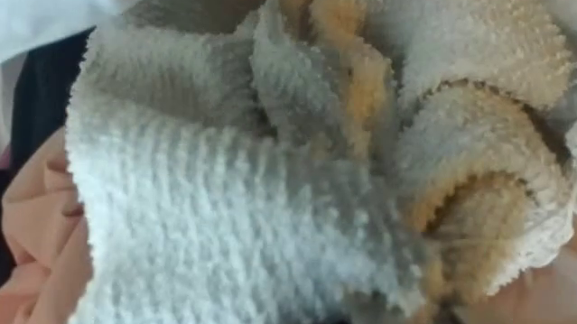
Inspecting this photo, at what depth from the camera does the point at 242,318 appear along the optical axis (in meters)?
0.130

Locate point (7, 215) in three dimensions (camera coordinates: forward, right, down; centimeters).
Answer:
(27.4, -11.8, 2.2)

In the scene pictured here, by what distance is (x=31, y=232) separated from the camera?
0.271m

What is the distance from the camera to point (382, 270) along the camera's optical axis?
125 mm

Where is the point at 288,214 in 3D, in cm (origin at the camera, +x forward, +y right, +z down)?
(13.1, 0.0, 1.0)

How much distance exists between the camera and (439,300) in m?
0.132

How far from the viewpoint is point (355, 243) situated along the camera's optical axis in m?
0.127

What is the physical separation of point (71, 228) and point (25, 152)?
0.043 m

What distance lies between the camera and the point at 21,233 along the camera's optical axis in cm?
27.3

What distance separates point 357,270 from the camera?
12.6cm

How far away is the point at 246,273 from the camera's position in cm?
13.2
